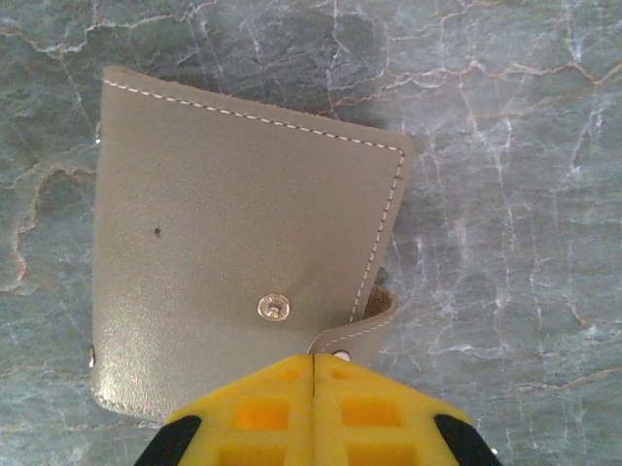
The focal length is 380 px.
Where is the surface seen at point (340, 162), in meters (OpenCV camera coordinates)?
(0.006, -0.016, 0.090)

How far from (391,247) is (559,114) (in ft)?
0.192

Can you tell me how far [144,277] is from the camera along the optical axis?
0.102m

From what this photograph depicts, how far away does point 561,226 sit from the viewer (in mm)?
115

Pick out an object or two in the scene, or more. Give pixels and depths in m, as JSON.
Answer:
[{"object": "card holder", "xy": [233, 252], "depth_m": 0.098}]

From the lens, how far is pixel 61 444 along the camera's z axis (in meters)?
0.154

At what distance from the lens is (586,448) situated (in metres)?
0.151

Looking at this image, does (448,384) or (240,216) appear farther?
(448,384)

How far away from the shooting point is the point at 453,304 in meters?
0.126

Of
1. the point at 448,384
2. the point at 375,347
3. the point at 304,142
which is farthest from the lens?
the point at 448,384

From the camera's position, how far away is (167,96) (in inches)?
3.35

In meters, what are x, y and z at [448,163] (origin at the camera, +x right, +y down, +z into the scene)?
(0.038, -0.019, 0.108)

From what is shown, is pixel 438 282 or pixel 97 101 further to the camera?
pixel 438 282

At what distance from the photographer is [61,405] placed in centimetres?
14.6

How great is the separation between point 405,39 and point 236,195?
0.191ft

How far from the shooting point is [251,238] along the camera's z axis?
0.317ft

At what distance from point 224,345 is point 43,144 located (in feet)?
0.252

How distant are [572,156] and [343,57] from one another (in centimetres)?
7.0
